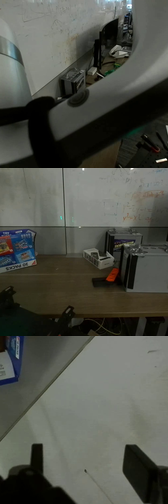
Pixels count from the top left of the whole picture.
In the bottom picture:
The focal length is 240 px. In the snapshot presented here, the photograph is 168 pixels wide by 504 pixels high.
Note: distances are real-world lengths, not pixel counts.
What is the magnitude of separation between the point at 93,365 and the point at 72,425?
128mm

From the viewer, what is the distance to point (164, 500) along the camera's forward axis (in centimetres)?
10.1

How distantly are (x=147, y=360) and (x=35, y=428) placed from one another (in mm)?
272

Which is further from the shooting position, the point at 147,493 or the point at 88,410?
the point at 88,410

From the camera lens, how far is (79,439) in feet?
1.568

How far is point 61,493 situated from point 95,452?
1.172ft

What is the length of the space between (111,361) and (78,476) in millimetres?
226

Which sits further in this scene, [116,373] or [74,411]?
[74,411]

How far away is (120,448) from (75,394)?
0.490 ft

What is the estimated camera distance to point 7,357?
1.619ft

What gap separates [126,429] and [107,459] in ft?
0.201

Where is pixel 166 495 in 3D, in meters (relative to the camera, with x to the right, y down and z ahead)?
(0.033, 0.030, 0.104)

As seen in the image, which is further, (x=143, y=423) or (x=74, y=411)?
(x=74, y=411)

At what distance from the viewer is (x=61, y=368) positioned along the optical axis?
1.777 ft

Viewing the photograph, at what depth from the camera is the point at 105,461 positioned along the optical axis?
439mm

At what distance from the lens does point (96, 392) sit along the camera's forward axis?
0.480 metres

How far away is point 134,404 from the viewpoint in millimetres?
432

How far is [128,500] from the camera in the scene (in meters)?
0.404

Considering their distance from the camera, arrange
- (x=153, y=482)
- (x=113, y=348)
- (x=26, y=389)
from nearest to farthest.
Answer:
(x=153, y=482), (x=113, y=348), (x=26, y=389)

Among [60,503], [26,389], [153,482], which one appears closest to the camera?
[60,503]

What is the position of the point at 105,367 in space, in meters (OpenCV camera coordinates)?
(0.039, -0.100, 0.480)

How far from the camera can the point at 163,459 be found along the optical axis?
1.269ft

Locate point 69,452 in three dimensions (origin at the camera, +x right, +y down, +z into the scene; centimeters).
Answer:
(-3.0, 6.4, 48.5)
